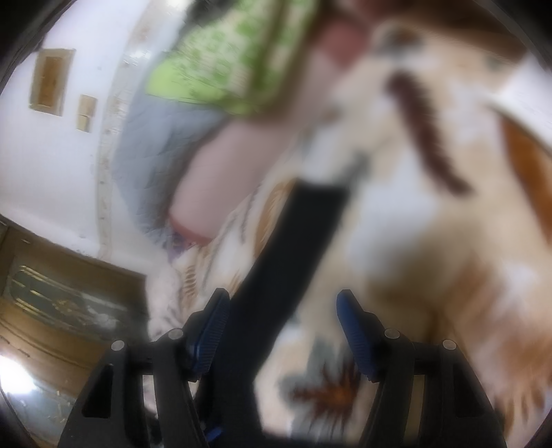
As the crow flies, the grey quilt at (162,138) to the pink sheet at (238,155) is 8 inches.
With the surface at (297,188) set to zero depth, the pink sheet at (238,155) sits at 5 inches.
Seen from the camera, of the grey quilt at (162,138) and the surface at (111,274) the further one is the surface at (111,274).
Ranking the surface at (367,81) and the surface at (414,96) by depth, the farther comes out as the surface at (367,81).
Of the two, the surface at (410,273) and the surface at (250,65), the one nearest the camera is the surface at (410,273).
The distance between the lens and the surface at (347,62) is 11 inches.
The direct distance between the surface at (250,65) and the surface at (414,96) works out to 9 inches.
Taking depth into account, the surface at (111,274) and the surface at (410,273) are 63 inches apart.
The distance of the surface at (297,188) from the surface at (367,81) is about 8 inches.
